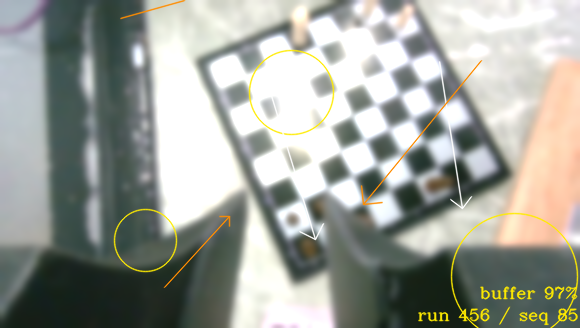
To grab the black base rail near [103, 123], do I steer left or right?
The black base rail near [103, 123]? left.
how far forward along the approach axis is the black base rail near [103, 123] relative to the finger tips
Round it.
Looks like 7 inches.
